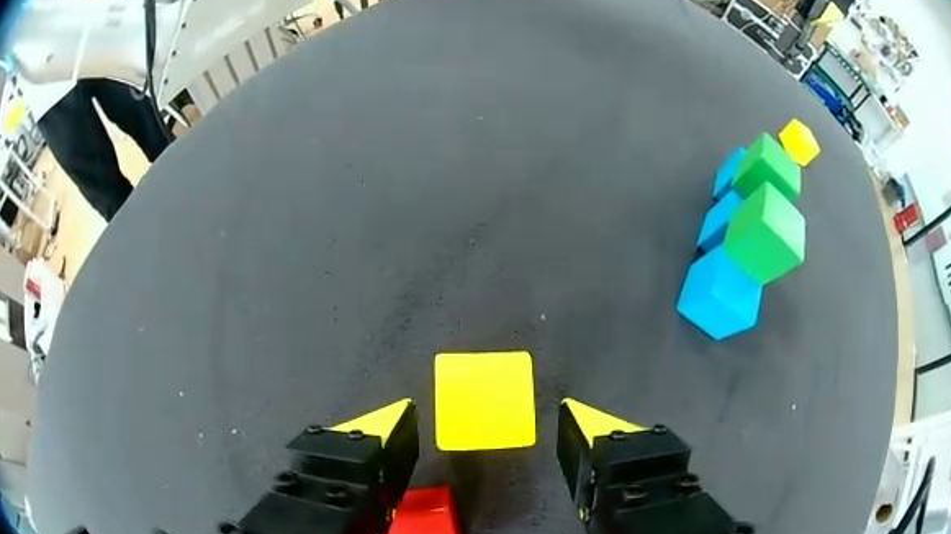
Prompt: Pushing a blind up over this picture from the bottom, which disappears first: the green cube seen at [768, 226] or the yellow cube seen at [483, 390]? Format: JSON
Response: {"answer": "the yellow cube"}

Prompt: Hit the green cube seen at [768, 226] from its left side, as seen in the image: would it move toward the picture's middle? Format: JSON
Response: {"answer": "no"}

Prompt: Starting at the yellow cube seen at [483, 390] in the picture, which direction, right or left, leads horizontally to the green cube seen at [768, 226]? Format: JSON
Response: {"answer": "right"}

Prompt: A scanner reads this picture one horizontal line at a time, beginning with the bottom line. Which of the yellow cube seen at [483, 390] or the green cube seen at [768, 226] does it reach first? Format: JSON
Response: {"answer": "the yellow cube"}

